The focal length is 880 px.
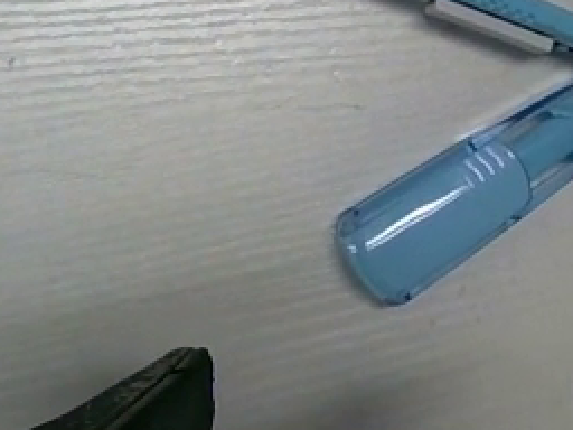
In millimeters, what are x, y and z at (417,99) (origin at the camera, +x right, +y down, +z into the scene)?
(34, -29, 224)

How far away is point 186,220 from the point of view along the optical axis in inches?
8.57

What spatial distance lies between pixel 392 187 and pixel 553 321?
0.062 m

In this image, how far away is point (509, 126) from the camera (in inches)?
8.68

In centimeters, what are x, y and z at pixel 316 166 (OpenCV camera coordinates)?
(0.8, -1.2, 22.1)

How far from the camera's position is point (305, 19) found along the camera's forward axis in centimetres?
21.9

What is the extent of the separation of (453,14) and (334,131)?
1.60 inches

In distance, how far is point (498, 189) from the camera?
21.6 centimetres

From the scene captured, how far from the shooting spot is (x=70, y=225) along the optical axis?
21.4 cm

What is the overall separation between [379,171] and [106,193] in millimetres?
66

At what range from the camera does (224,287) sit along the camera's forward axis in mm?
220

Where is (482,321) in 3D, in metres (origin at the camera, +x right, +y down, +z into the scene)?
(0.053, 0.029, 0.231)

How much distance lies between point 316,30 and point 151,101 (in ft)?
0.142

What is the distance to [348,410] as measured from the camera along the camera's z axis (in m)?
0.227

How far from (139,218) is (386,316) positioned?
6.6cm

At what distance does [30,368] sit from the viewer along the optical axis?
0.215 m

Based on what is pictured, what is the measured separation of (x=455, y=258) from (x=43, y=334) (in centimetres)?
10.0

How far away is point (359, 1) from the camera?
0.723ft
